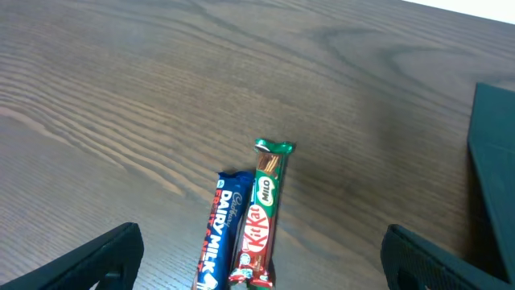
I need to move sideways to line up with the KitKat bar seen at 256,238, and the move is 0.002 meters left.
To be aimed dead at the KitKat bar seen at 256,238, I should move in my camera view down.
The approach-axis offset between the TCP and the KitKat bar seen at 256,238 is 0.104 meters.
